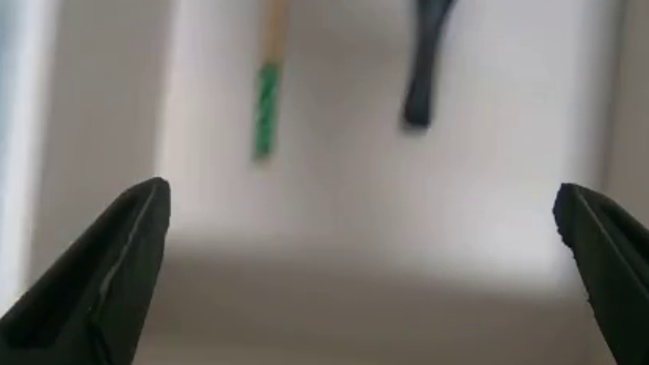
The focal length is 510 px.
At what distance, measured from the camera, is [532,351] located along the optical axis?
1.204 feet

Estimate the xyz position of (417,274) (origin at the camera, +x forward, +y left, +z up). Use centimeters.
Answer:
(37.8, -6.9, -6.9)

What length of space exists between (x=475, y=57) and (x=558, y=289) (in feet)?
0.597

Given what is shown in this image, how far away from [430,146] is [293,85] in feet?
0.373

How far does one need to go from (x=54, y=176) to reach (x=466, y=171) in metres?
0.270

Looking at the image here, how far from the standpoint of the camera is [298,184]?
0.391m

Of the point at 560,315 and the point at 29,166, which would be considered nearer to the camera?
the point at 29,166

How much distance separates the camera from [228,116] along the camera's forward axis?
0.397 metres

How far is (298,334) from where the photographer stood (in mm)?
382

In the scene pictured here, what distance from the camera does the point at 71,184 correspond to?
288 mm

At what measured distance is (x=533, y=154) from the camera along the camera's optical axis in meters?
0.374

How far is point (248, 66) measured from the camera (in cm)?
39.8

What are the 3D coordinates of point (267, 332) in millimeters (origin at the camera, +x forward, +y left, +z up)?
(384, 43, -114)

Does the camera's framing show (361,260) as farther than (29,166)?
Yes

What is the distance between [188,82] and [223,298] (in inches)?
6.61

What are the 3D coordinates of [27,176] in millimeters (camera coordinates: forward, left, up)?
(254, 147, 3)

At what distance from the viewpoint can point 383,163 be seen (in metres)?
0.386

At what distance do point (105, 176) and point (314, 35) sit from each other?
186 millimetres

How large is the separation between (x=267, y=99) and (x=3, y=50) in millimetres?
694

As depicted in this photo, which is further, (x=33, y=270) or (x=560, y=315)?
(x=560, y=315)

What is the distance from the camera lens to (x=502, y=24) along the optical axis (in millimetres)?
388
